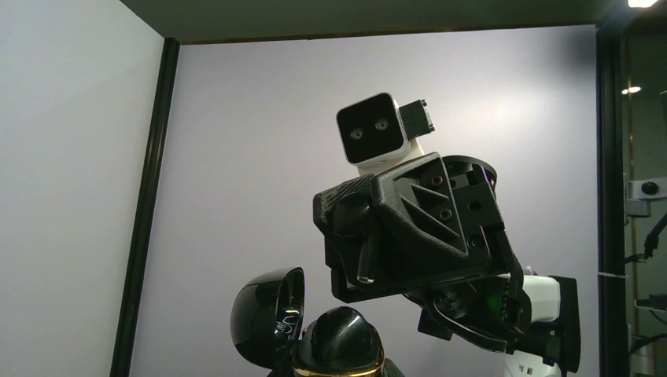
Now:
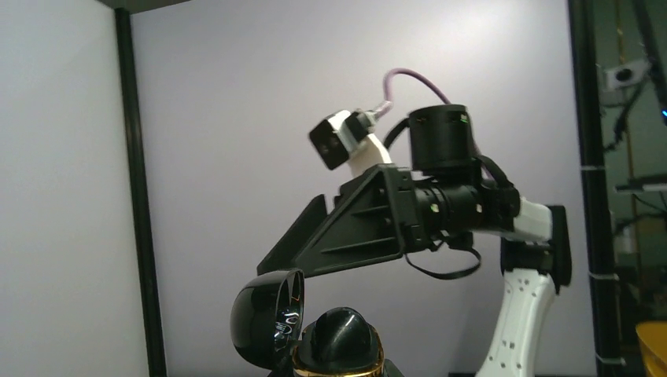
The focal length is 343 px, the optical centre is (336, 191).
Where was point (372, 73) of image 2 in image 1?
hidden
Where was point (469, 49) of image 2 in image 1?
[498, 136]
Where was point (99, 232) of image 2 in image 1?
[96, 248]
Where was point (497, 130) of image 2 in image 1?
[517, 219]
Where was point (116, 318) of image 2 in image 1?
[88, 342]
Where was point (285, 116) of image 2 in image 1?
[307, 166]
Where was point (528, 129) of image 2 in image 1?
[548, 224]
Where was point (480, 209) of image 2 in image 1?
moved
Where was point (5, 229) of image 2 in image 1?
[4, 230]
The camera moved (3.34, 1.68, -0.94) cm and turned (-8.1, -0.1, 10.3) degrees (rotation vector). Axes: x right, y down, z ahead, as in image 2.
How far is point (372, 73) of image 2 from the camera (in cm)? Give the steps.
In image 1: hidden, so can't triangulate
Estimated depth ≈ 74.2 cm
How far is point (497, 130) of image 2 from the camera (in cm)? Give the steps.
In image 1: (517, 219)
Lens distortion: small
With the camera's turn undone = (517, 219) rotated by (8.1, 0.1, -10.3) degrees = (516, 138)
Disparity in x = 516 - 497 = 19 px
Pixels from centre = 516 - 336 = 180 px
Depth = (focal length · move right - pixels from centre · move ahead) / disparity = (343 · 3.34 - 180 · (-0.94)) / 19 = (1145.62 - (-169.2)) / 19 = 1314.82 / 19 = 69.2 cm
